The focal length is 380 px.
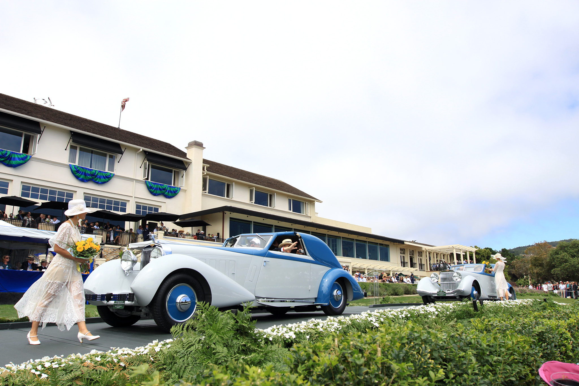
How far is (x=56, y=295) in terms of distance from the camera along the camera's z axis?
16.9ft

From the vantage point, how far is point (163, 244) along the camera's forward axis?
6.52 metres

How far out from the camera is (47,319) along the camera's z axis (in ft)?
16.4

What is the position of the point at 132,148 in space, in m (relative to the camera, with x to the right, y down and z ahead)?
(-11.09, -3.14, 26.62)

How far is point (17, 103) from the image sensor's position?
77.2 ft

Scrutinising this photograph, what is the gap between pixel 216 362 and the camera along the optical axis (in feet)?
9.32

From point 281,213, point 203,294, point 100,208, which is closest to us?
point 203,294

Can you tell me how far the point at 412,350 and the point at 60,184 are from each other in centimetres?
2476

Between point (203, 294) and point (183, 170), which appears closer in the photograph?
point (203, 294)

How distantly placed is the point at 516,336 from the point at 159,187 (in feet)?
86.6

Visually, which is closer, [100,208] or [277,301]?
[277,301]

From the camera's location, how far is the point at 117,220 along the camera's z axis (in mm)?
22734

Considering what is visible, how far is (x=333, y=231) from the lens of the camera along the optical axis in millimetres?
36562

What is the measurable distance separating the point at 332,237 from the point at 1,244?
27.3 metres

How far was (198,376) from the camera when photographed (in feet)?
6.36

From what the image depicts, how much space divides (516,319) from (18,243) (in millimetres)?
17536

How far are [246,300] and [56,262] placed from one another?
3014 mm

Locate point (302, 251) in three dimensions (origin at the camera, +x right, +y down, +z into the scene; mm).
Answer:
(284, 1321, 8500)

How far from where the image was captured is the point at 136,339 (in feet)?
17.7

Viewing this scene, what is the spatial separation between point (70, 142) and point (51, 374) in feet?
79.2

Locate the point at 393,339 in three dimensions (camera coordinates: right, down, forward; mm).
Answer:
(649, 916, 2350)

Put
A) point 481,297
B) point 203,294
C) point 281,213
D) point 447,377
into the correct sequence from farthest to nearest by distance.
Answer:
point 281,213 → point 481,297 → point 203,294 → point 447,377
